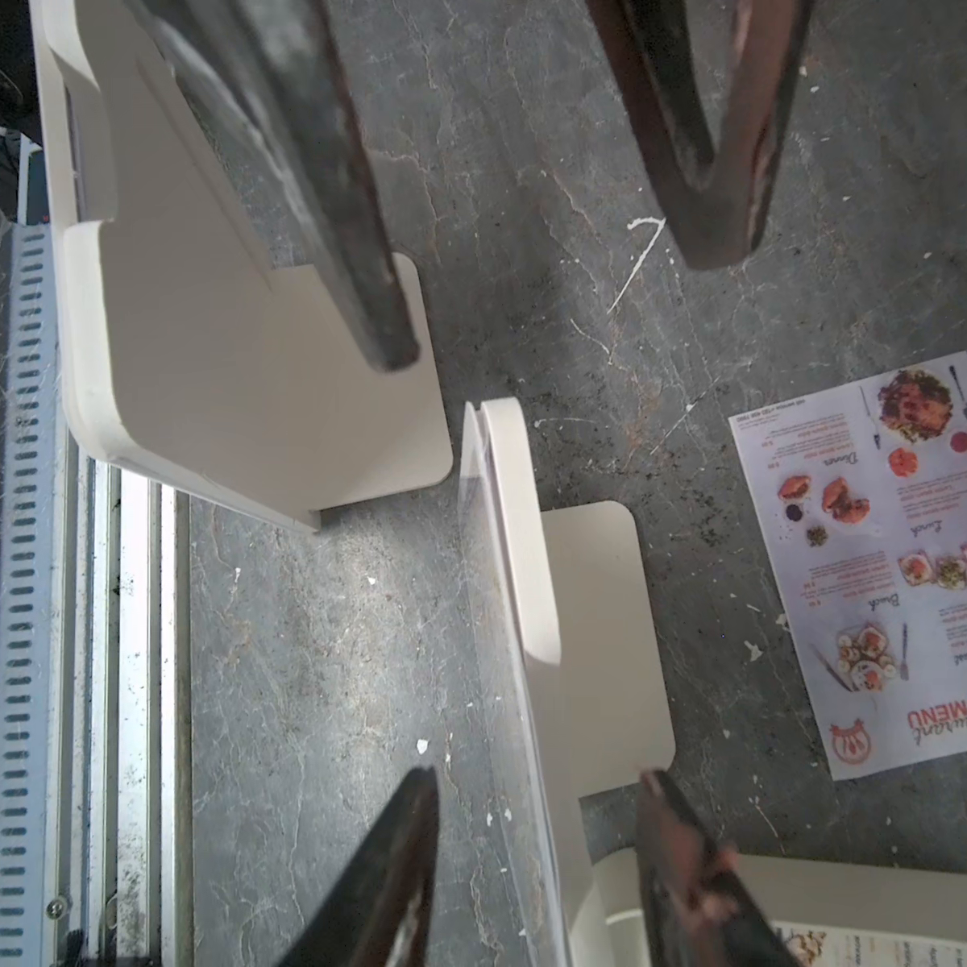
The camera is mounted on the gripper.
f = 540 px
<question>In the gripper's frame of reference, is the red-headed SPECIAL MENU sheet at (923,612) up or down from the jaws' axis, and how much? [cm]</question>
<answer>10.7 centimeters down.</answer>
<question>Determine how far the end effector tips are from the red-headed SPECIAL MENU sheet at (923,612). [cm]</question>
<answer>Around 29.7 centimeters.</answer>
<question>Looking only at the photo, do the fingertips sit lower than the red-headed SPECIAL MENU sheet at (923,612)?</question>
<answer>Yes.</answer>
